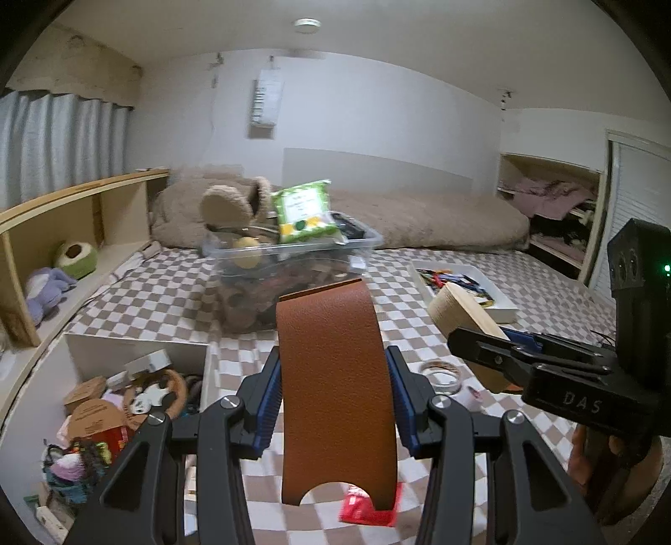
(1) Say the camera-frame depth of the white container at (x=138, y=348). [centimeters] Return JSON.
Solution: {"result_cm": 27.4}
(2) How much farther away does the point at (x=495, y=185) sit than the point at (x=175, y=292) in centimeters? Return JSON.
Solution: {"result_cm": 83.4}
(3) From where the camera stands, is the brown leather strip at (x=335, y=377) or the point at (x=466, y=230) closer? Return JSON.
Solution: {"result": "brown leather strip at (x=335, y=377)"}
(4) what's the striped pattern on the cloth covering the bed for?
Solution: the cloth isn't striped, it has a checkered pattern.
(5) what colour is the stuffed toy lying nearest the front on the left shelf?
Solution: light purple
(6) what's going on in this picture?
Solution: a black gripper is holding a brown strip over a checkered surface in a room with bins of assorted items, and another gripper is holding a light-coloured piece on the right.
